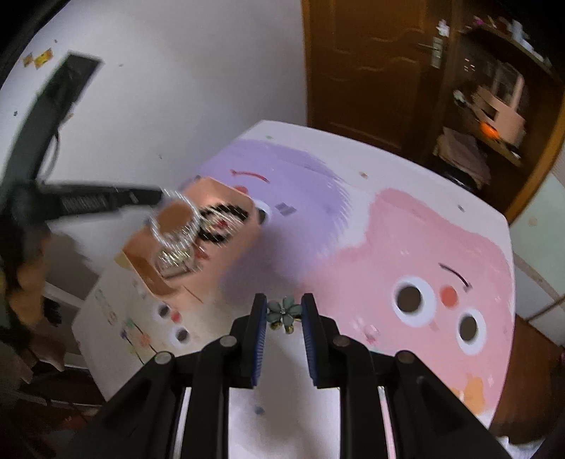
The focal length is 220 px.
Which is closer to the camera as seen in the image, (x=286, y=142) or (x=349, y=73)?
(x=286, y=142)

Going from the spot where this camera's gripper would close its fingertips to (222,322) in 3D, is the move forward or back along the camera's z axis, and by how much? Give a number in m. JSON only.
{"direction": "forward", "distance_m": 0.110}

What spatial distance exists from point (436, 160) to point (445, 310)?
1.074 metres

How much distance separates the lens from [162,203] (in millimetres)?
189

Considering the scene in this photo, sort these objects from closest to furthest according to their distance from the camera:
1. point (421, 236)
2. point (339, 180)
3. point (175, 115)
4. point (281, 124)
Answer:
point (421, 236) < point (339, 180) < point (281, 124) < point (175, 115)

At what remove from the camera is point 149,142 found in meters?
0.611

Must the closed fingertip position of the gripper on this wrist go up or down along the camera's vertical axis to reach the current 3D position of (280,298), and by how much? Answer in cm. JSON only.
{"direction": "down", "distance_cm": 3.0}

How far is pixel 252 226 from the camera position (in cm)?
27.3

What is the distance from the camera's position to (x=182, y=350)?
220 millimetres

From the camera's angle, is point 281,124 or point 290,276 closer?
point 290,276

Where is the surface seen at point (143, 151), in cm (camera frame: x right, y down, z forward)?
(-50.1, -33.1, 60.9)

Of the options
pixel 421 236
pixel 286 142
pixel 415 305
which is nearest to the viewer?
pixel 415 305

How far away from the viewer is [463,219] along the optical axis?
29.9cm

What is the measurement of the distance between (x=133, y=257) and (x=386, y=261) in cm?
36.2

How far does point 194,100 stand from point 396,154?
50.15 inches

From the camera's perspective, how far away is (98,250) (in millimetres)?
591

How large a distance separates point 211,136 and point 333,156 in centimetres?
68.7

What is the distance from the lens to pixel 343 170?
374 mm

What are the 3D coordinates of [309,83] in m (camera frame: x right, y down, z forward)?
(0.186, -1.112, 1.193)

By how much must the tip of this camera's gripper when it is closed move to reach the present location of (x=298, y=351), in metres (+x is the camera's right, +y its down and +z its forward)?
(0.016, 0.083, 0.088)

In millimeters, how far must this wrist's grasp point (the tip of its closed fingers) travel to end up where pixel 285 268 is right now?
144

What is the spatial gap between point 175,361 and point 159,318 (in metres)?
0.222

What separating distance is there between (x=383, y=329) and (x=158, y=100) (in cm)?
88.3

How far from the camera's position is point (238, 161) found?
1.337 ft

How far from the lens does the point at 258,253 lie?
289 millimetres

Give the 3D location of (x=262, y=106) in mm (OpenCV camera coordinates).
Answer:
(-112, -743, 1006)
